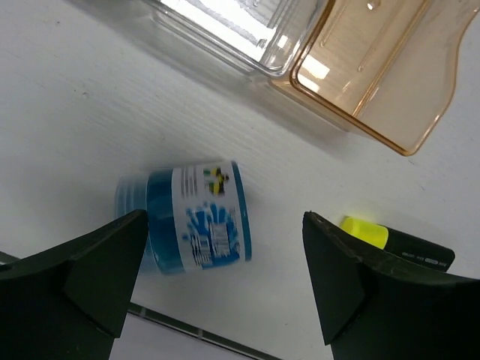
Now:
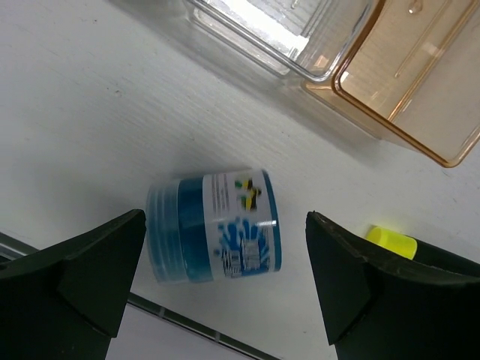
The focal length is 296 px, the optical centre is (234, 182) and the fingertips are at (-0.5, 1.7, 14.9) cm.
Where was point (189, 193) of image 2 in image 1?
[158, 185]
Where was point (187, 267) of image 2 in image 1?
[157, 259]
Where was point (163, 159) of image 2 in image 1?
[133, 158]
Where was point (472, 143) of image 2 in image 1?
[428, 130]
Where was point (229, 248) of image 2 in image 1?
[197, 233]
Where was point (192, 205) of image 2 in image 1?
[161, 195]
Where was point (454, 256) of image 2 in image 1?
[424, 242]
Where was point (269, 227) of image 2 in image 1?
[236, 214]
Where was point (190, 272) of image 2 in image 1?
[162, 264]
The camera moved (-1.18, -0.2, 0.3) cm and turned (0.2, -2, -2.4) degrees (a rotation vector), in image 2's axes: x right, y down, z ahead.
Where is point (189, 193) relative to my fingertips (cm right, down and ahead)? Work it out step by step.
Match in image 1: (158, 185)
Lens distortion: small
With the camera's turn undone = (158, 185) rotated by (-0.2, 2, 2.4) degrees = (169, 183)
Disparity in x = 169 - 189 = -20 px
Pixels from centre = 169 - 234 = -65 px
Depth = (focal length * move right - pixels from centre * move ahead) / disparity = (296 * (-1.18) - (-65) * 0.3) / (-20) = (-349.28 - (-19.5)) / (-20) = -329.78 / (-20) = 16.5 cm
Right of the camera = (x - centre x) * depth / focal length = (189 - 234) * 16.5 / 296 = -2.5 cm
Down from the camera = (y - centre y) * depth / focal length = (193 - 182) * 16.5 / 296 = 0.6 cm
Offset = (right, down, depth) - fingertips = (-2.5, 0.6, 16.5) - (-0.5, 1.7, 14.9) = (-2.0, -1.1, 1.6) cm
Between the fingers? no
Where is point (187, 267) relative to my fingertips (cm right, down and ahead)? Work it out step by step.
Match in image 1: (157, 259)
Lens distortion: small
With the camera's turn undone = (157, 259) rotated by (-0.2, 2, 2.4) degrees = (165, 256)
Disparity in x = 165 - 187 = -22 px
Pixels from centre = 165 - 234 = -69 px
Depth = (focal length * move right - pixels from centre * move ahead) / disparity = (296 * (-1.18) - (-69) * 0.3) / (-22) = (-349.28 - (-20.7)) / (-22) = -328.58 / (-22) = 14.9 cm
Right of the camera = (x - centre x) * depth / focal length = (187 - 234) * 14.9 / 296 = -2.4 cm
Down from the camera = (y - centre y) * depth / focal length = (267 - 182) * 14.9 / 296 = 4.3 cm
Offset = (right, down, depth) - fingertips = (-2.4, 4.3, 14.9) - (-0.5, 1.7, 14.9) = (-1.9, 2.6, 0.0) cm
Between the fingers? maybe
